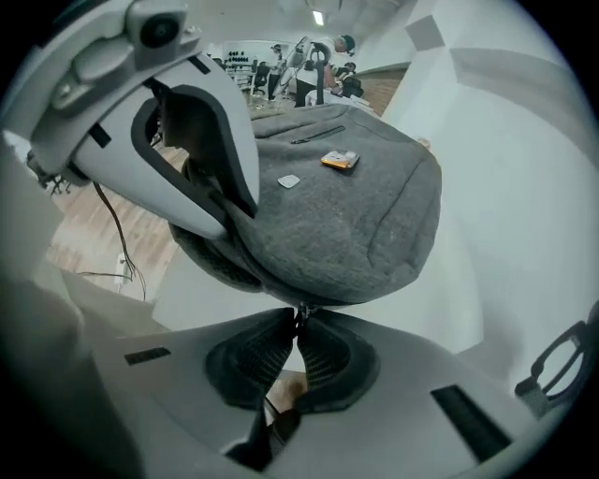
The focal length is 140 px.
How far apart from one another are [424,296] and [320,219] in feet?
0.63

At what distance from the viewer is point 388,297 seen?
15.0cm

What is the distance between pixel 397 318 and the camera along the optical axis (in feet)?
0.45

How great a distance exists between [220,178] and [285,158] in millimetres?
114

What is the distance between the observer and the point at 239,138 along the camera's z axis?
0.233 ft

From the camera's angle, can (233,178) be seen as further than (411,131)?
No

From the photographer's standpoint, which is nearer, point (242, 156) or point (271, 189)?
point (242, 156)

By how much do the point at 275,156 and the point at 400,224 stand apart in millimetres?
169

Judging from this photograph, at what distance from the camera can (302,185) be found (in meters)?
0.15

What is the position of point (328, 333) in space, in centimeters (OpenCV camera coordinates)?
(1.5, 5.1, 6.7)

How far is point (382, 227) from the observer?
0.14 m

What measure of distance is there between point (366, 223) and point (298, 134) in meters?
0.19

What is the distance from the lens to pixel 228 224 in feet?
0.27

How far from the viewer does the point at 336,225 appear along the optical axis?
13.3cm

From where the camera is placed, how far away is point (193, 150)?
7.9 centimetres

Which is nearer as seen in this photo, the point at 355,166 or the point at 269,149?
the point at 269,149

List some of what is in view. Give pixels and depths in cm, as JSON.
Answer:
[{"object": "bag", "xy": [346, 214], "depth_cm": 14.5}]

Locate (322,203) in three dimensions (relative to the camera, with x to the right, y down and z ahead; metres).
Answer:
(0.024, -0.036, 0.144)
